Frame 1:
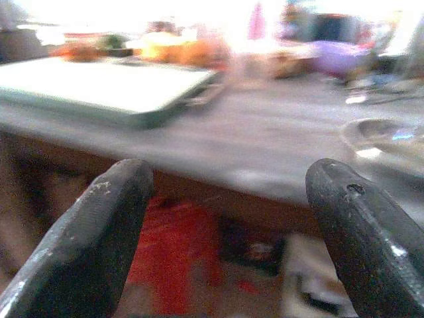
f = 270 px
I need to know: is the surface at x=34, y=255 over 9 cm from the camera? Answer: No.
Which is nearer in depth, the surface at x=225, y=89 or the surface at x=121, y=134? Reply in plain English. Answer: The surface at x=121, y=134 is closer.
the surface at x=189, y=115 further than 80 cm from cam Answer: No.
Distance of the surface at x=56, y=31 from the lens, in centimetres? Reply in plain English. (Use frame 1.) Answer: 56.2 cm.
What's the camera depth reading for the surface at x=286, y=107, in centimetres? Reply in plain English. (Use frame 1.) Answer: It's about 46.4 cm away.
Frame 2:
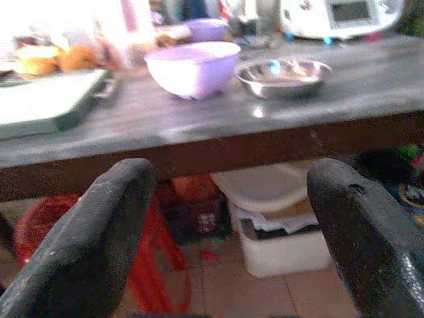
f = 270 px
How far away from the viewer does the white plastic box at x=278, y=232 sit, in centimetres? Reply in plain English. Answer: Looks like 79.8 cm.
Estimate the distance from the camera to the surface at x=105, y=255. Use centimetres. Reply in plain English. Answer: It's 6.2 cm away.
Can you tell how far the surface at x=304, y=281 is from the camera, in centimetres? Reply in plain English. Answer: About 89.9 cm from the camera.
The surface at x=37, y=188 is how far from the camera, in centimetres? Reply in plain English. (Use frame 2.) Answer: The depth is 35.3 cm.
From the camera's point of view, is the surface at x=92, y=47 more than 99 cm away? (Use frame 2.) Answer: No.
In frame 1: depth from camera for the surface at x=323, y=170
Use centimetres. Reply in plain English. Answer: Its depth is about 9.0 cm.
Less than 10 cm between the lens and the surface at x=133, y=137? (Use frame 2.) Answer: No.
